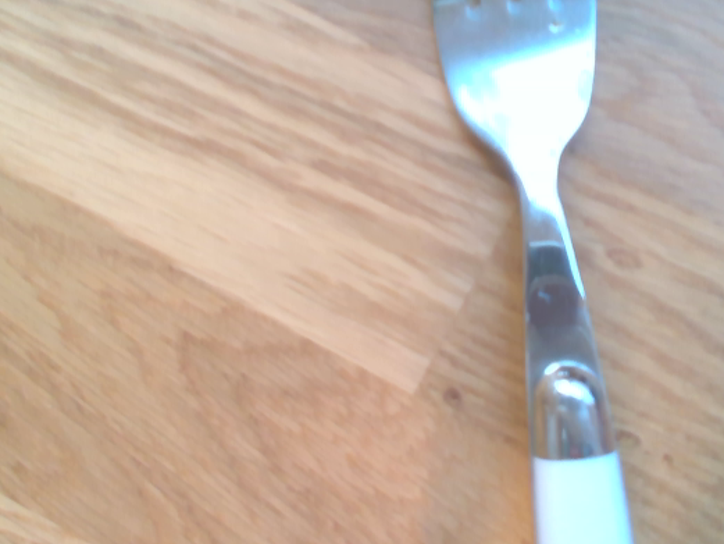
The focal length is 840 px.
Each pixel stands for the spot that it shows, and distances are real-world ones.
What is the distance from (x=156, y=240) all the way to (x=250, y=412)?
35 millimetres

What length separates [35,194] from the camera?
0.491 feet

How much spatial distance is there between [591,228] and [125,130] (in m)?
0.083

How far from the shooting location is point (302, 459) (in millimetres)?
152

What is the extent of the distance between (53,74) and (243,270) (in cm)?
4.8

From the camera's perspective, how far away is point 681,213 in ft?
0.477

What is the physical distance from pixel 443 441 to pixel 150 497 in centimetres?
5.4

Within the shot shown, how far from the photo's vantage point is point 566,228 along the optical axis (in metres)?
0.143

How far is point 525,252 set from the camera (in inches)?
5.63

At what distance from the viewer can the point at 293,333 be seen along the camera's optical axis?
0.150 metres

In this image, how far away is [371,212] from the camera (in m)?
0.147

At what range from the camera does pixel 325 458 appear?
0.498ft

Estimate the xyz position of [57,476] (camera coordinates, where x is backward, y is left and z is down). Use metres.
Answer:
(-0.155, 0.056, 0.037)

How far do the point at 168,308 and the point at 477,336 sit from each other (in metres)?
0.055

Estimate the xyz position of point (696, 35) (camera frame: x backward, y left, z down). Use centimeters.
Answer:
(-14.3, -5.6, -4.0)

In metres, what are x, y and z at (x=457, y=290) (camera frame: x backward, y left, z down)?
(-0.148, -0.017, 0.003)

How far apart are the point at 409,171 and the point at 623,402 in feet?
0.179

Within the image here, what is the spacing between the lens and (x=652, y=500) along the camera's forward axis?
0.492 feet
